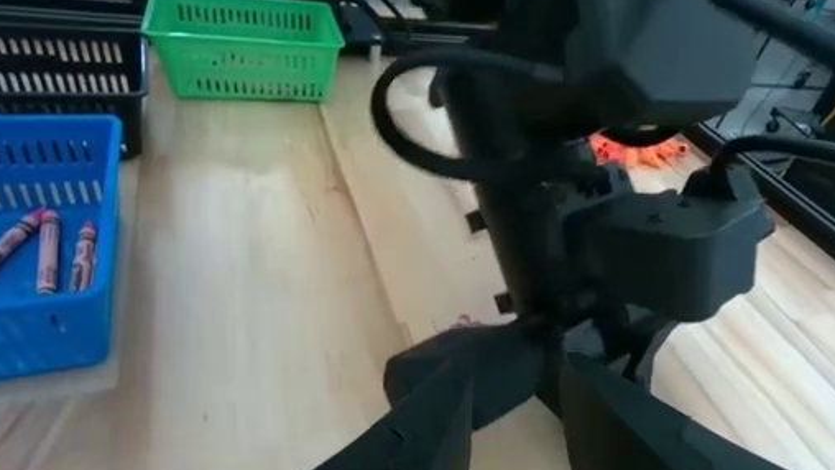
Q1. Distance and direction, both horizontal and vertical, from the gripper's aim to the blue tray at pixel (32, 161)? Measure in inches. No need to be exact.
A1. left by 10, up by 1

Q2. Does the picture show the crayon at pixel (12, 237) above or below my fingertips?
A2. Above

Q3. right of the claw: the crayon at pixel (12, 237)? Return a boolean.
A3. False

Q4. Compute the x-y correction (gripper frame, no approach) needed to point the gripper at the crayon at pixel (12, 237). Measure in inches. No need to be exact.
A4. left by 10, down by 1

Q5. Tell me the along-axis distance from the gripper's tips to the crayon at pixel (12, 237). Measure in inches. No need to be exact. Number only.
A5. 7

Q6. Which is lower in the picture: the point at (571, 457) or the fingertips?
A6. The point at (571, 457)

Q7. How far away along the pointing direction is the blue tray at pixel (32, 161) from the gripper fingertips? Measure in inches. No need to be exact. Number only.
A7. 8

